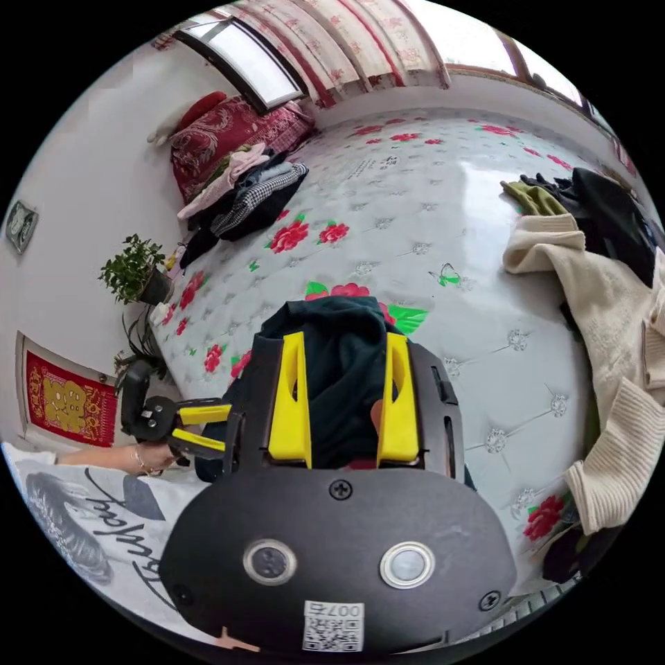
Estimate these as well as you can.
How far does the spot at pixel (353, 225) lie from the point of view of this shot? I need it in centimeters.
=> 48.9 cm
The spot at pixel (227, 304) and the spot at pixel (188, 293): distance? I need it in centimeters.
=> 45.5 cm
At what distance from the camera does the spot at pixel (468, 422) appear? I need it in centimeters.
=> 23.3 cm
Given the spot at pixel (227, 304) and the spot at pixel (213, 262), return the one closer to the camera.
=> The spot at pixel (227, 304)
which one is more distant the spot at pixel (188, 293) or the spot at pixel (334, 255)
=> The spot at pixel (188, 293)
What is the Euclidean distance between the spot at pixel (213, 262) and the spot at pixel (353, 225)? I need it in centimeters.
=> 73.2 cm
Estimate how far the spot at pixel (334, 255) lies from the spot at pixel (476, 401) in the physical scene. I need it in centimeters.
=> 43.7 cm
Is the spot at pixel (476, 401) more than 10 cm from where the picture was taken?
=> Yes
